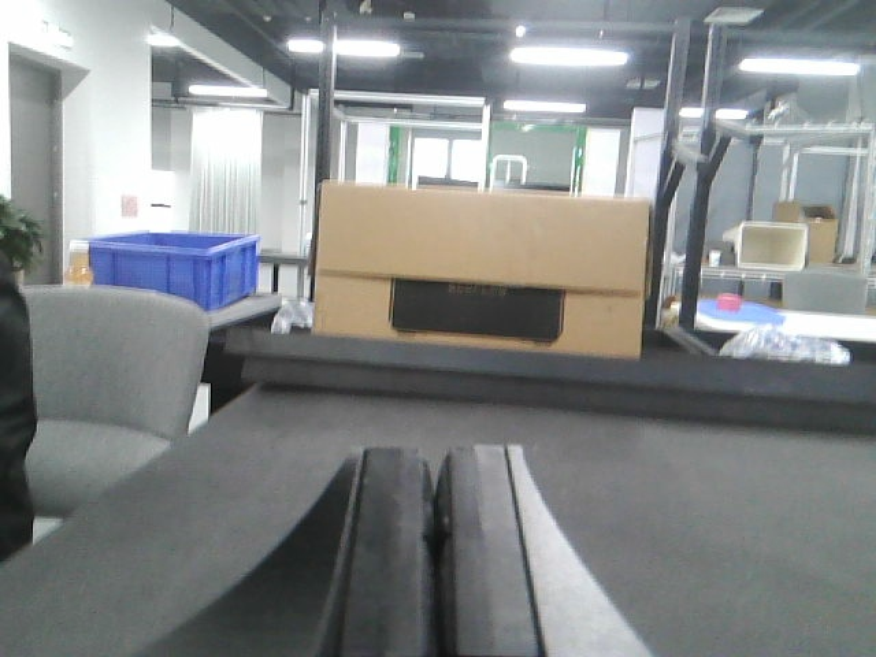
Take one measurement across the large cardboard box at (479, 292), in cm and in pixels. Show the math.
Actual size ≈ 21.4 cm
Edges: (476, 346), (485, 193)
Apparent size = √((485 − 476)² + (346 − 193)²) = 153 px
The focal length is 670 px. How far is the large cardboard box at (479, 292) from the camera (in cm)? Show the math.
Distance from the camera = focal length × actual size / apparent size = 670 × 21.4 / 153 = 93.7 cm
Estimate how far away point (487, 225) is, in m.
0.905
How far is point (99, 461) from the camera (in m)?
1.116
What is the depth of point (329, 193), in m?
0.949
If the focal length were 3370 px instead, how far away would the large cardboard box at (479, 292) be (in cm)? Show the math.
Distance from the camera = focal length × actual size / apparent size = 3370 × 21.4 / 153 = 471.4 cm
